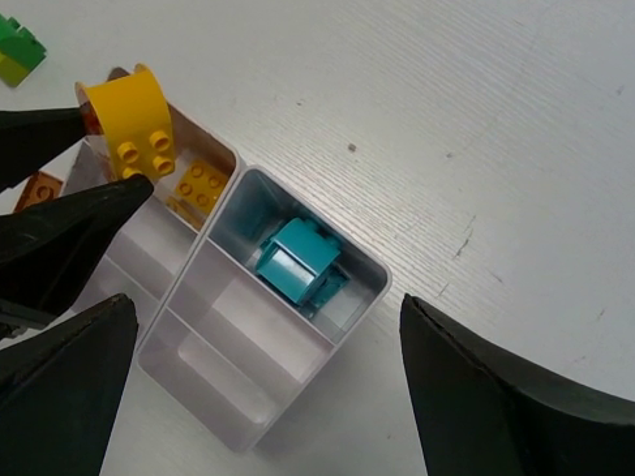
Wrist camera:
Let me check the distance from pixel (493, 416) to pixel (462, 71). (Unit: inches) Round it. 14 inches.
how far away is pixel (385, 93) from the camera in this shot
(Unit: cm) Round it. 40 centimeters.
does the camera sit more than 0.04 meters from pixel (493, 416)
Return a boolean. True
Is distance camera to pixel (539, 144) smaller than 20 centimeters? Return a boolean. False
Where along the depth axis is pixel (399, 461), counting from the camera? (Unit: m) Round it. 0.37 meters.
